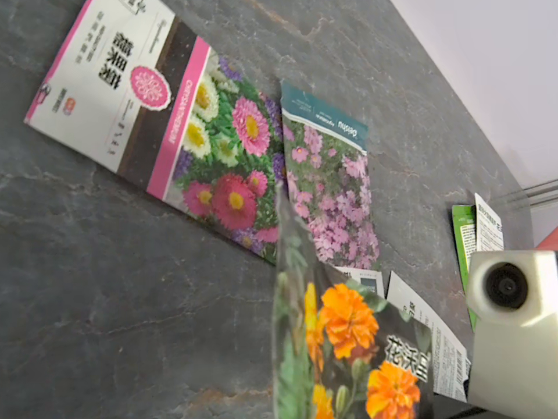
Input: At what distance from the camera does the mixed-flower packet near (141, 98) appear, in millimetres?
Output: It's roughly 218 mm from the lens.
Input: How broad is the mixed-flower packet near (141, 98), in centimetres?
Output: Maybe 14.5 cm.
